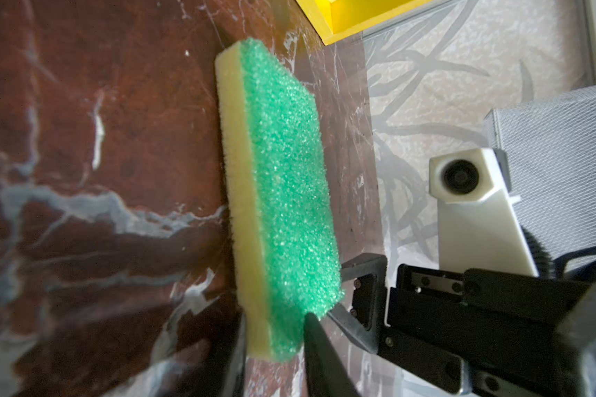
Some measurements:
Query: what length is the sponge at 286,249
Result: 12.1 cm
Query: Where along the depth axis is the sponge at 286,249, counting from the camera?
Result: 9.5 cm
